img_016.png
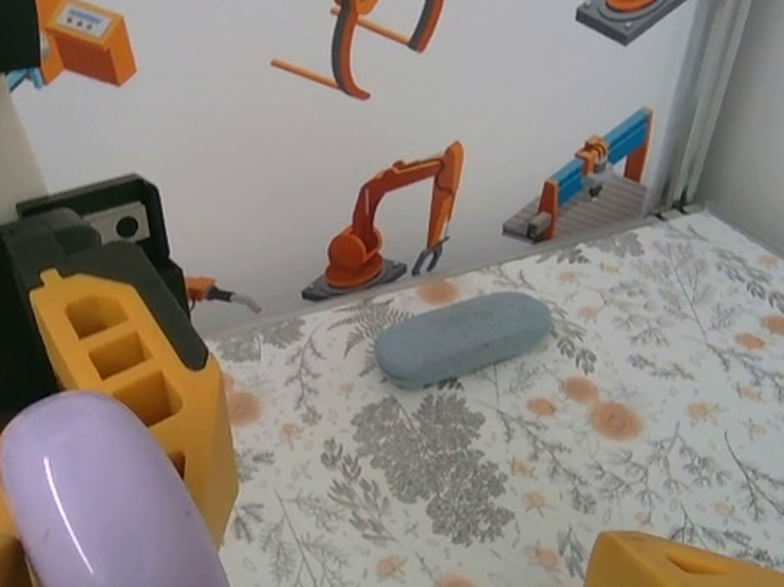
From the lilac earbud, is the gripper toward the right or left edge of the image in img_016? Right
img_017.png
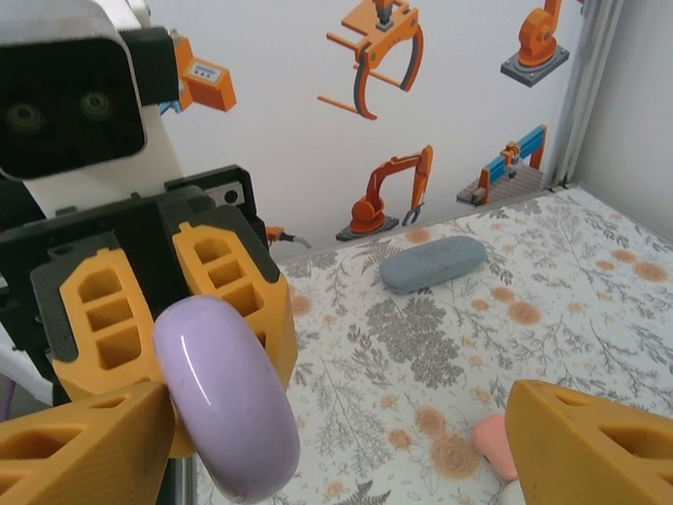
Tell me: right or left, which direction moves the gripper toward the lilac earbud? Left
